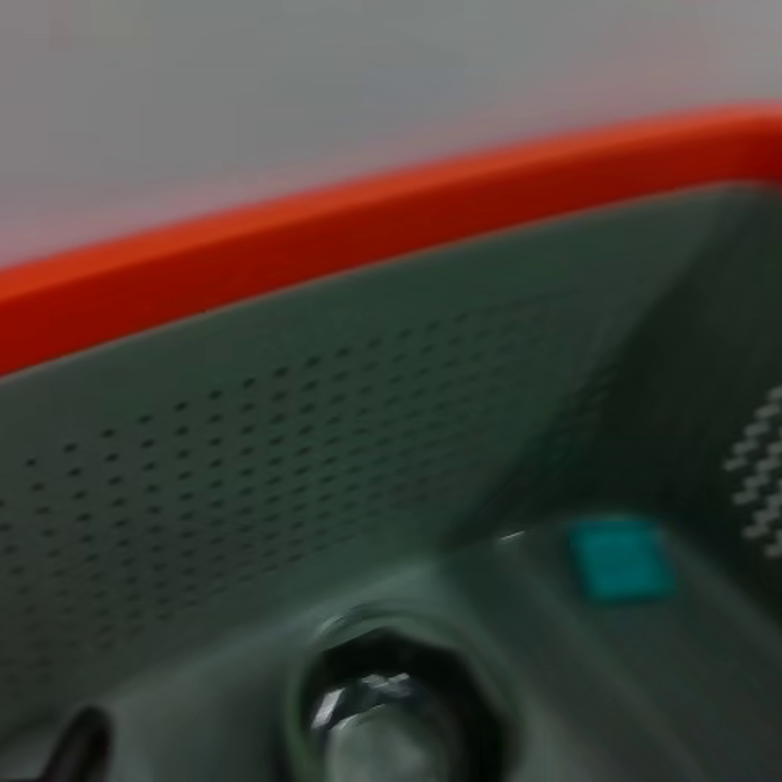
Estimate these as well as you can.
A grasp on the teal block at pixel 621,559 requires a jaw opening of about 3.9 cm.
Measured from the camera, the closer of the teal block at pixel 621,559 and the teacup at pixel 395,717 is the teacup.
